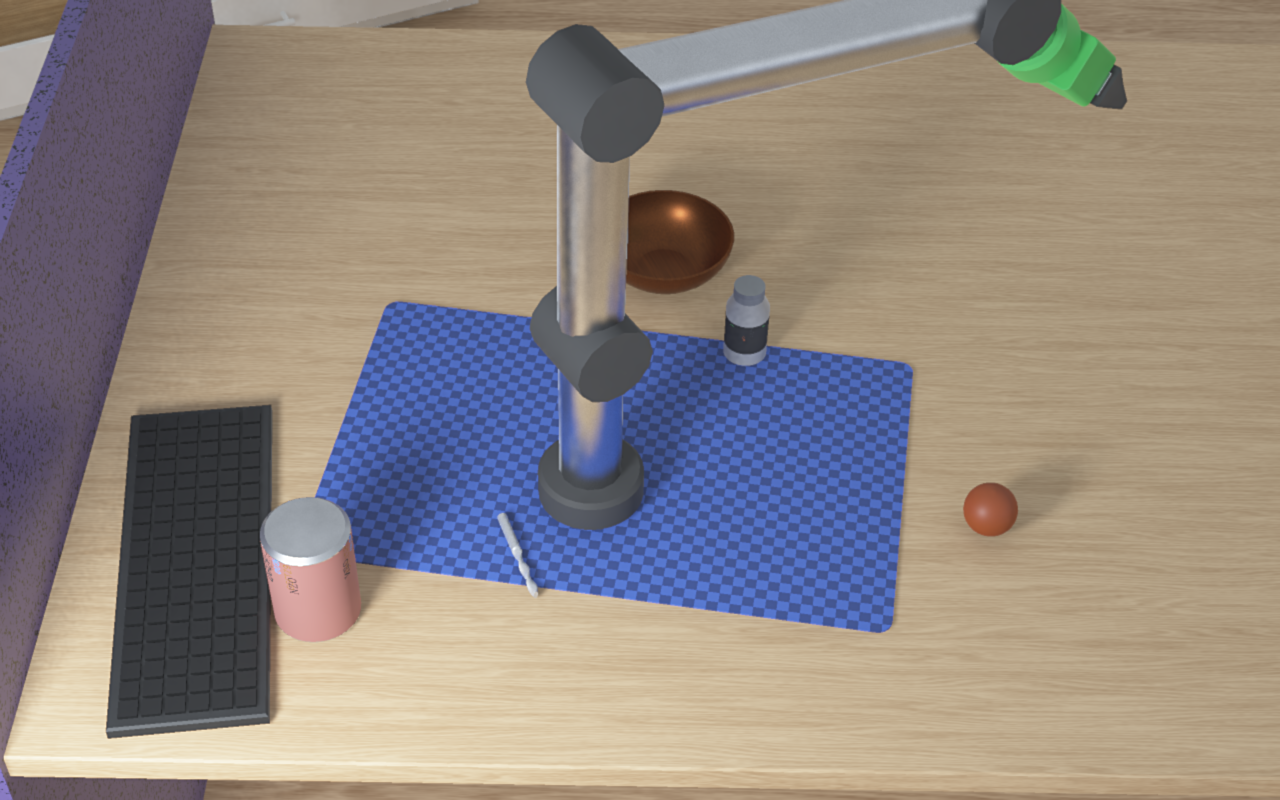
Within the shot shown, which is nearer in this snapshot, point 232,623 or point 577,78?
point 577,78

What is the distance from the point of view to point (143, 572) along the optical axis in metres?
1.663

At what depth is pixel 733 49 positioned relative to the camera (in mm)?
1459

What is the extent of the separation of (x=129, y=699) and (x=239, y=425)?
1.024 feet

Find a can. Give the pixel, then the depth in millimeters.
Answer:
[311,569], 1561 millimeters

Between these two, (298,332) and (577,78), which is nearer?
(577,78)

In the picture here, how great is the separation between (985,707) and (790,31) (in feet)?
1.895

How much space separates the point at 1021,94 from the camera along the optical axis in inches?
86.51

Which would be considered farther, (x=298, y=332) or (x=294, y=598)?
(x=298, y=332)

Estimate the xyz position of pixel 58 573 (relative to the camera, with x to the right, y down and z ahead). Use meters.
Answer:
(-0.508, 0.152, 1.681)

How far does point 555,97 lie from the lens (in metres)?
1.418

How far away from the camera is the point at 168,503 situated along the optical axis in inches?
67.62

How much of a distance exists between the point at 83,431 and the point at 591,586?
49.2cm

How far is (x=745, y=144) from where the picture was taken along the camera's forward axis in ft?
6.967

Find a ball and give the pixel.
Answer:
(990, 509)

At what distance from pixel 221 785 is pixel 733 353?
0.894 m

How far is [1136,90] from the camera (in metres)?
2.206

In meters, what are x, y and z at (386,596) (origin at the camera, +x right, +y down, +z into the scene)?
(-0.220, 0.171, 1.669)

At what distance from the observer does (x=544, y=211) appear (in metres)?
2.037
